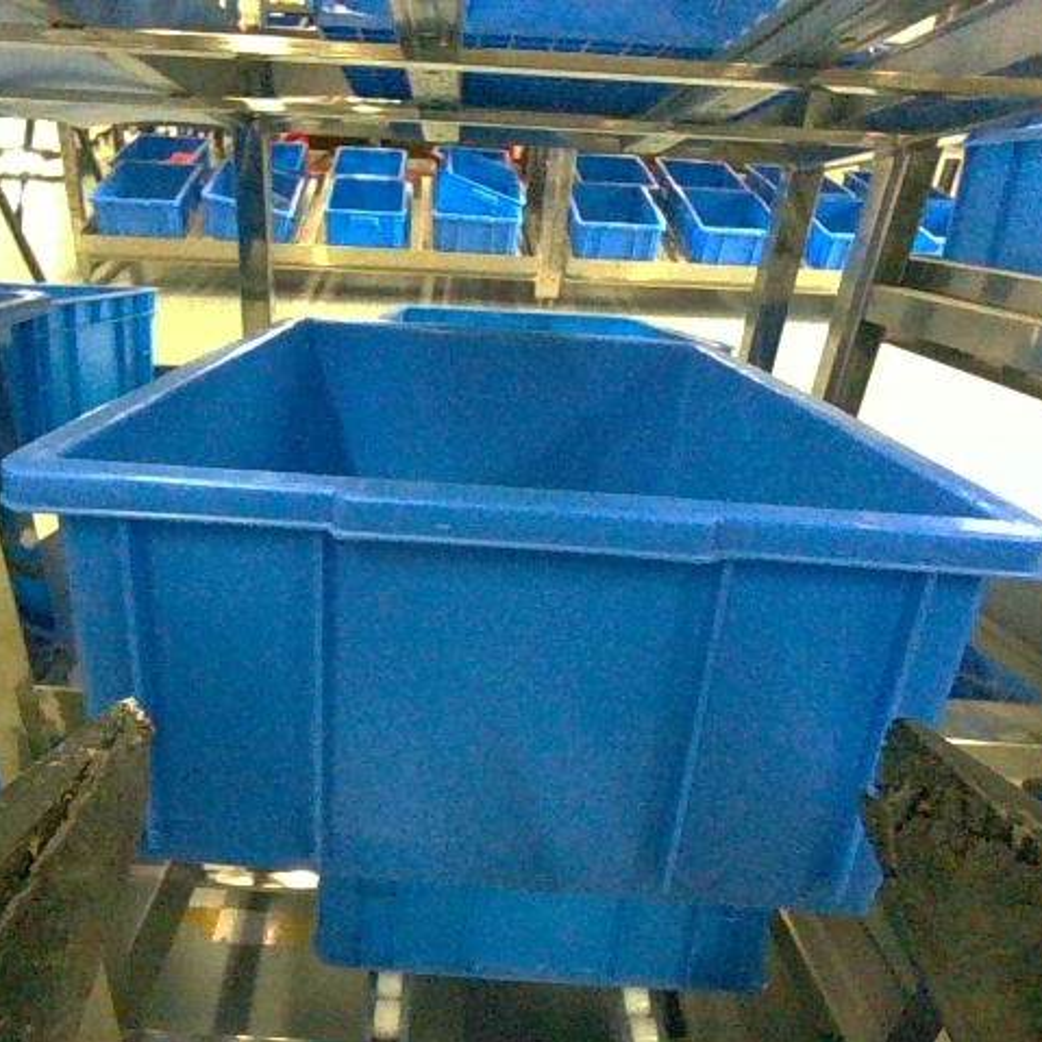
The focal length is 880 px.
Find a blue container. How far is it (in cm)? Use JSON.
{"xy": [429, 586], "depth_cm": 29.2}
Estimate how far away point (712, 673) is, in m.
0.30
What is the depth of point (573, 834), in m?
0.33
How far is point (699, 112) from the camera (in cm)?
76.9
